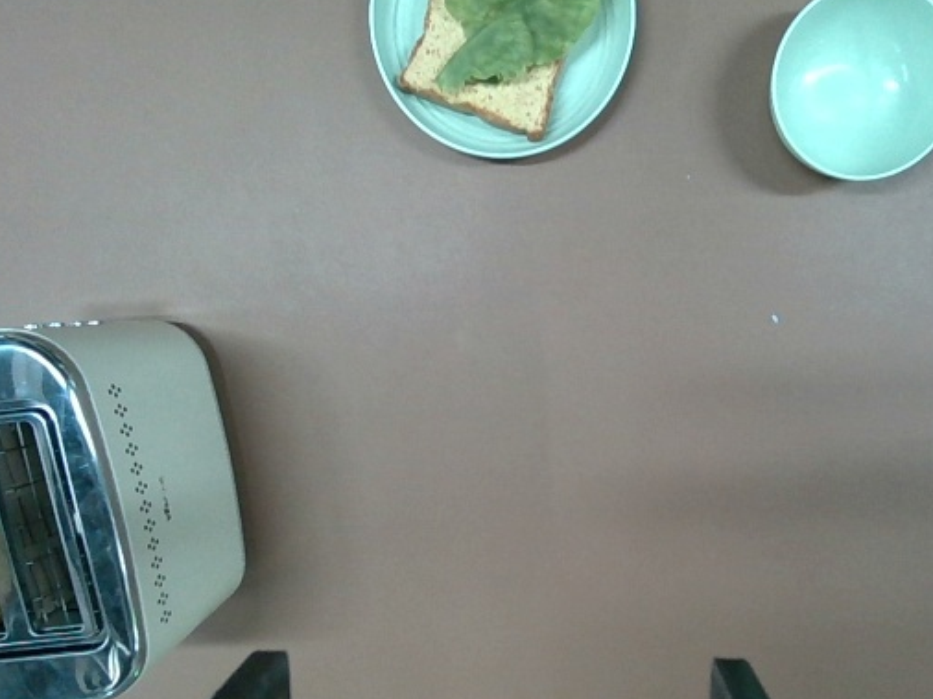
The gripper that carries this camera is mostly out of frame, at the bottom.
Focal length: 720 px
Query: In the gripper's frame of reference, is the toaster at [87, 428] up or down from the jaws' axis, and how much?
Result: 0.037 metres up
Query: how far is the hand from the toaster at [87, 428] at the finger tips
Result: 0.389 metres
